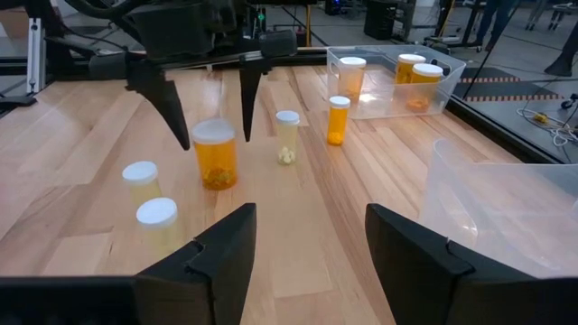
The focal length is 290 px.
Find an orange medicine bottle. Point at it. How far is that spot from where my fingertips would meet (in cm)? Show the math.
Where the fingertips would meet: pixel (316, 213), depth ~ 10.9 cm
Orange medicine bottle: pixel (215, 158), depth ~ 30.0 cm
Forward = object depth - fingertip depth = 30.0 - 10.9 = 19.1 cm
Right of the fingertips ~ -8.5 cm
Down from the fingertips ~ -2.4 cm
Total distance = sqrt(forward**2 + right**2 + down**2) = sqrt(19.1**2 + (-8.5)**2 + (-2.4)**2) = 21.0 cm
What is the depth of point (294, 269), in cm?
24.3
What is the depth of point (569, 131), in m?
2.39
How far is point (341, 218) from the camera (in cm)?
29.3
